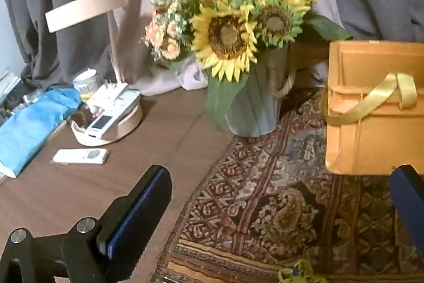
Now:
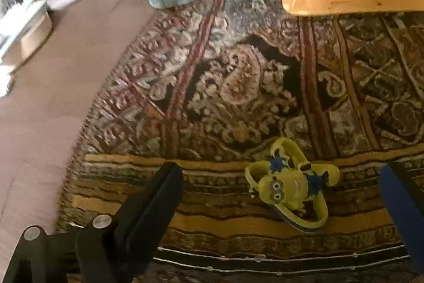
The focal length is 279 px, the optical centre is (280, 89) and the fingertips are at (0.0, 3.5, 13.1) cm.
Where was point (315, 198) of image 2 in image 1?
out of view
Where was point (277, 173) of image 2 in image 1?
[294, 277]
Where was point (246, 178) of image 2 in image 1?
[278, 275]
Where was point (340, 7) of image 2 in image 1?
[363, 170]
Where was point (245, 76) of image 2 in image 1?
[290, 213]
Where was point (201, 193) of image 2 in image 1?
[251, 278]
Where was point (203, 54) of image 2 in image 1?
[266, 190]
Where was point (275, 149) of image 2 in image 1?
[297, 264]
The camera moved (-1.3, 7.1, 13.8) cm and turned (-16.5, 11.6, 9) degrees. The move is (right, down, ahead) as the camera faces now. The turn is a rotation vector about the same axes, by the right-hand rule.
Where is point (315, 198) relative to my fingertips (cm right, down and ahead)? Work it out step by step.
In image 1: out of view, so can't triangulate
Depth by eye ≈ 14.0 cm
Right of the camera ≈ 1.9 cm
Down from the camera ≈ 5.8 cm
Offset = (right, down, depth) − fingertips = (1.9, 5.8, 14.0) − (0.0, 3.5, 13.1) = (1.9, 2.3, 0.9) cm
Between the fingers? no
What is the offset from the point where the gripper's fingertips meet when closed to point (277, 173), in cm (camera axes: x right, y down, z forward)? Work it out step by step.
In image 1: (294, 277)
Lens distortion: too large to triangulate
Depth by eye ≈ 13.1 cm
Right of the camera ≈ -0.1 cm
Down from the camera ≈ 4.1 cm
Offset = (right, down, depth) − fingertips = (-0.1, 4.1, 13.1) − (0.0, 3.5, 13.1) = (-0.1, 0.6, 0.0) cm
Between the fingers? yes
